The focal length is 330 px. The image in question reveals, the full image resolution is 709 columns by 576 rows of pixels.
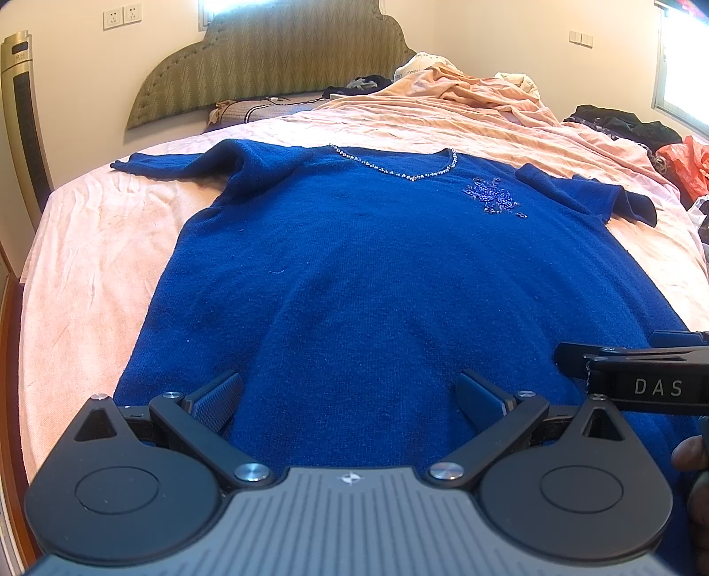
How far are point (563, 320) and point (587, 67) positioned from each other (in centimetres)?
236.7

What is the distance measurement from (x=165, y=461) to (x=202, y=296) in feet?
0.483

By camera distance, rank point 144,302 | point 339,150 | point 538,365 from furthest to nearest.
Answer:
1. point 339,150
2. point 144,302
3. point 538,365

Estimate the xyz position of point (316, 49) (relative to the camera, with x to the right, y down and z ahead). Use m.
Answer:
(-0.176, -1.329, 1.428)

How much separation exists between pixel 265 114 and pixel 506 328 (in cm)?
114.3

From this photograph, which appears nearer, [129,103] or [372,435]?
[372,435]

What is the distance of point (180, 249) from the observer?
8.97 inches

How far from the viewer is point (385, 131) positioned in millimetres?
565

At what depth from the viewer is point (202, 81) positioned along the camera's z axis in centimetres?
114.0

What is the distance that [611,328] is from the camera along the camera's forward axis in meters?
0.174

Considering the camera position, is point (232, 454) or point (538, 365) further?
point (538, 365)

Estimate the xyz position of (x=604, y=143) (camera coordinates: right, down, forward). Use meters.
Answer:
(0.690, -0.412, 0.625)

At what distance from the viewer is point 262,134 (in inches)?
21.58

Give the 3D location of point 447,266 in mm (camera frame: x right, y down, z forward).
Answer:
(69, -20, 224)

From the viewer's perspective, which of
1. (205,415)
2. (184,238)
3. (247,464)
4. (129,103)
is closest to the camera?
(247,464)

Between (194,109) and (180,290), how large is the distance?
1.450 metres

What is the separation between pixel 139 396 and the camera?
13.0 centimetres

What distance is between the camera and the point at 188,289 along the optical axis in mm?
194

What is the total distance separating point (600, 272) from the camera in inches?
9.09

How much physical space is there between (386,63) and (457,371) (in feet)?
7.406

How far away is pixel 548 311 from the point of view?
19.1 centimetres

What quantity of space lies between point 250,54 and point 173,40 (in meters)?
0.388

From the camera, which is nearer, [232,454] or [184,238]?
[232,454]
